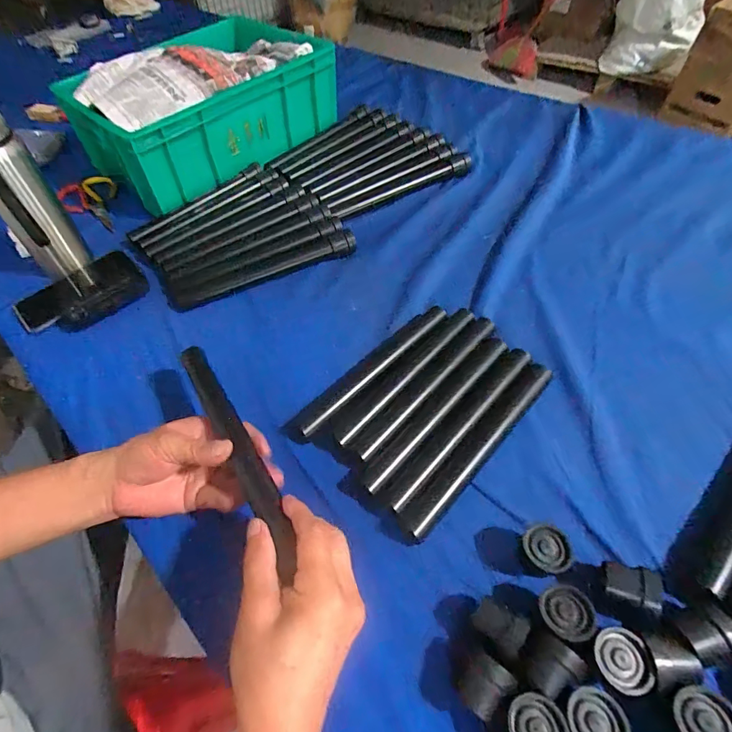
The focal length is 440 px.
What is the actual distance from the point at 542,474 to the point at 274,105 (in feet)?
2.20

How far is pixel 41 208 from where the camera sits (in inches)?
20.04

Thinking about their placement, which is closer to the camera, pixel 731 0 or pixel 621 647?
pixel 621 647

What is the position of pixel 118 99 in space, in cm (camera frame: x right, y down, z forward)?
(-36.9, -39.7, 58.9)

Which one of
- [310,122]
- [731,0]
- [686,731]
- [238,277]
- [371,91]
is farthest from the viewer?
[731,0]

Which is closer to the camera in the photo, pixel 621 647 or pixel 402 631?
pixel 621 647

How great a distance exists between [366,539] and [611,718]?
7.37 inches

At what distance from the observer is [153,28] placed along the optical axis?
3.772 feet

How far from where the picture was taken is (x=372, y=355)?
49.5 cm

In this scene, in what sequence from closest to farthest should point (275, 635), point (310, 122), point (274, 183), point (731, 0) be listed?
point (275, 635) < point (274, 183) < point (310, 122) < point (731, 0)

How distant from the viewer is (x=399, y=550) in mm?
385

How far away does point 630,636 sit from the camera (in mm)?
325

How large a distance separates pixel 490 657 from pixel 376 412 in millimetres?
209

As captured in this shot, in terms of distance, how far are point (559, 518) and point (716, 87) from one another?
1.96 m

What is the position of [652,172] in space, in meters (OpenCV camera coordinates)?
(0.407, -0.283, 0.667)

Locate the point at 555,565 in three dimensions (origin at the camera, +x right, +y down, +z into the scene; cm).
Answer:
(13.8, 14.7, 35.3)

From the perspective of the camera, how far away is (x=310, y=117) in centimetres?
75.7

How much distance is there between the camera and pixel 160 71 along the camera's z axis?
2.002ft

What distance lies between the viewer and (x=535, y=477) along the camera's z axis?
0.42 metres

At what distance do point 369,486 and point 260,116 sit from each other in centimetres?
62.2

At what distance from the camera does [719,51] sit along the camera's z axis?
5.233ft

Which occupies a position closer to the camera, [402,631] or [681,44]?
[402,631]

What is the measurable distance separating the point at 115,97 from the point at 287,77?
0.860 ft
